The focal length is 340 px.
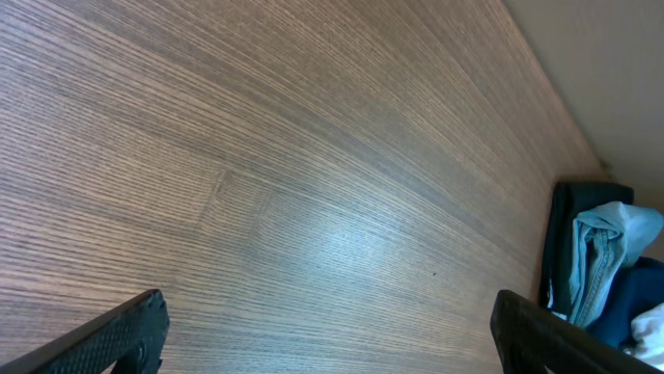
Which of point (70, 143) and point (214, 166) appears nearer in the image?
point (70, 143)

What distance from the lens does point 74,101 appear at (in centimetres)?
16.6

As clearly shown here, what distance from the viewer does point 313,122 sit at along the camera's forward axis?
247 mm

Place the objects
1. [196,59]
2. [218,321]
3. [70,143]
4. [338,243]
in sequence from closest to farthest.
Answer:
1. [70,143]
2. [196,59]
3. [218,321]
4. [338,243]

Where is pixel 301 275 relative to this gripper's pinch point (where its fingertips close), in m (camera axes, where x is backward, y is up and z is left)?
(-0.166, -0.034, 0.023)

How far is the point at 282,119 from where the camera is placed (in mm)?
232

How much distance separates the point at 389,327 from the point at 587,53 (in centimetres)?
37.8

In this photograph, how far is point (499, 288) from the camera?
1.485ft

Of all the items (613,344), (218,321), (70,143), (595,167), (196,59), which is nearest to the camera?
(70,143)

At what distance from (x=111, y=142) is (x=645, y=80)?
0.528 metres

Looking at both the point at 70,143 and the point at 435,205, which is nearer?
the point at 70,143

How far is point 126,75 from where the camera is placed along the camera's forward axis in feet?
0.579

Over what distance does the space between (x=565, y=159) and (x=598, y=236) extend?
0.120 metres

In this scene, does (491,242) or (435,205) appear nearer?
(435,205)

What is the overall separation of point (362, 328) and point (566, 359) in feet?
0.863

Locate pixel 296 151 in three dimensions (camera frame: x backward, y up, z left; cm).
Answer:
(-24.2, 2.6, 2.6)

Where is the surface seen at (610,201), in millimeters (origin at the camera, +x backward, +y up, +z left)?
(-538, -21, -449)

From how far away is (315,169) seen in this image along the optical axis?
25.4cm

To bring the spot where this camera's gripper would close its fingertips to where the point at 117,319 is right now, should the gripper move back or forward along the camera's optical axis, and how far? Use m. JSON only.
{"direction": "back", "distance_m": 0.021}

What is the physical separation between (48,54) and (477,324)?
1.603 ft

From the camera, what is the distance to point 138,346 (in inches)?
3.22

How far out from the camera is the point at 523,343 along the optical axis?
0.263 feet

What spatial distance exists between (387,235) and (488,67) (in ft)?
0.704

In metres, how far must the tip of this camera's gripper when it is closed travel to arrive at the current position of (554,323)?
0.054

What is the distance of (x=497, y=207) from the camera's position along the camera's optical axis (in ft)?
1.364

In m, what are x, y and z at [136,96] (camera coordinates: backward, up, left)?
(-0.181, 0.050, 0.106)

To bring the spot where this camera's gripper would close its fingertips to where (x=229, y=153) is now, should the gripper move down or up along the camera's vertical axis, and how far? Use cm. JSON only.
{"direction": "up", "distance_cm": 5.6}
